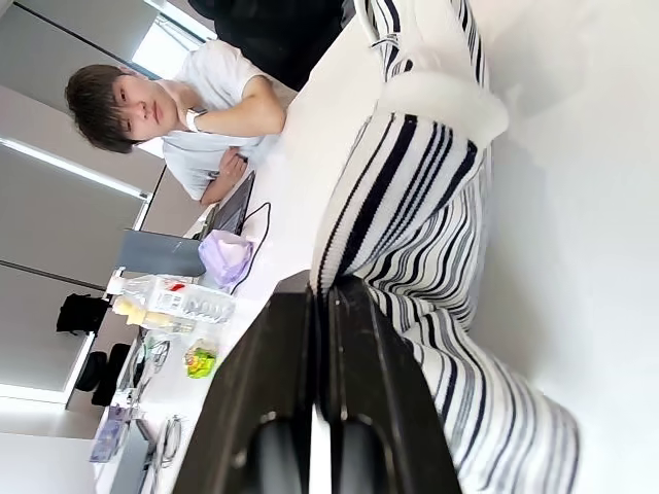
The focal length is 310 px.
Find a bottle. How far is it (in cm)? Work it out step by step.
Position in the image: (175, 297)
Edges: (168, 313), (174, 279)
Span in the image = sqrt((174 - 168)**2 + (313 - 279)**2) = 35 px
Physical span ~ 6.4 cm
Distance = focal length * physical span / span in the image = 310 * 6.4 / 35 = 56.7 cm
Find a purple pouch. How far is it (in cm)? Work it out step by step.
Position in the image: (224, 252)
Edges: (213, 276), (234, 235)
Span in the image = sqrt((234 - 213)**2 + (276 - 235)**2) = 46 px
Physical span ~ 10.1 cm
Distance = focal length * physical span / span in the image = 310 * 10.1 / 46 = 68.1 cm
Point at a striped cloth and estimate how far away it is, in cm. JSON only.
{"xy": [410, 179], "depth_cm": 8.0}
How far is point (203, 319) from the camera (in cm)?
60.1
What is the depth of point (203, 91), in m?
0.903
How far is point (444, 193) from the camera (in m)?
0.087
